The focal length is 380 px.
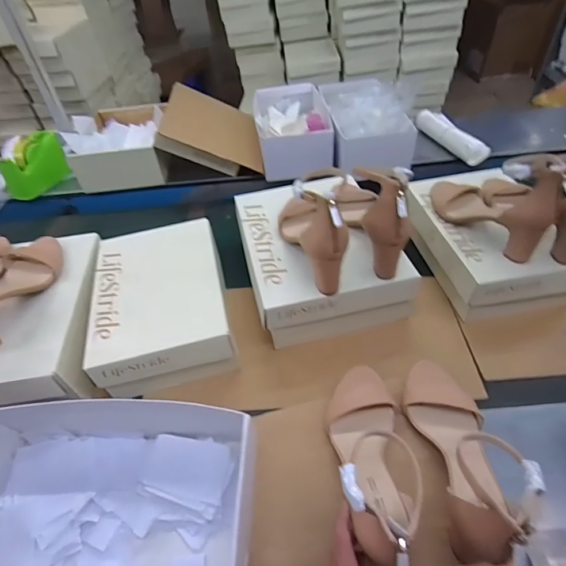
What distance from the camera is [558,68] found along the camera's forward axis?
1.77m

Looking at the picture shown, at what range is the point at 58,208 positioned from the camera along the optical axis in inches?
40.18

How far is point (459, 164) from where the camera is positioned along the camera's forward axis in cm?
95.3

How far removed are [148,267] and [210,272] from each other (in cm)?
11.5

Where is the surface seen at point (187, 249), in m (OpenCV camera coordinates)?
(-0.172, -0.059, 0.689)

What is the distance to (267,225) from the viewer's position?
0.70m

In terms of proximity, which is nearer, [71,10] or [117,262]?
[117,262]

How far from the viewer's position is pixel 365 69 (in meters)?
1.76

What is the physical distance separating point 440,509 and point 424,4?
1812 millimetres

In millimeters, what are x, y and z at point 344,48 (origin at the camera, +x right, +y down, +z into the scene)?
(277, -1054, 1719)

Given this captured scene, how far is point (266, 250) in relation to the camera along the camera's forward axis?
648 millimetres

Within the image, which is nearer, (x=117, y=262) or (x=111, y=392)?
(x=111, y=392)

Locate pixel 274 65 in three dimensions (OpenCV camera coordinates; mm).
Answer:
(-45, -1184, 2084)

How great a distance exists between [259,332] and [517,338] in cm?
43.3

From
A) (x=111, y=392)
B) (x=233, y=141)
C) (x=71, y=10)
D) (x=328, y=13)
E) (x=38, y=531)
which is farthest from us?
(x=328, y=13)

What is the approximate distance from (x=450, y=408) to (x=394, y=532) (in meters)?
0.23

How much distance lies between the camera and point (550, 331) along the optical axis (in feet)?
2.13

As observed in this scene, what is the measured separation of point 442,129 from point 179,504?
3.268ft

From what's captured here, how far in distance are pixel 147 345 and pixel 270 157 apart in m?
0.54

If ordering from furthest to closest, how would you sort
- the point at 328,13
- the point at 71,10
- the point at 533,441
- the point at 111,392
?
1. the point at 328,13
2. the point at 71,10
3. the point at 111,392
4. the point at 533,441

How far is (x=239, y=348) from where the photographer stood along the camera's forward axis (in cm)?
63.3

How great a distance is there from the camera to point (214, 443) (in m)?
0.49
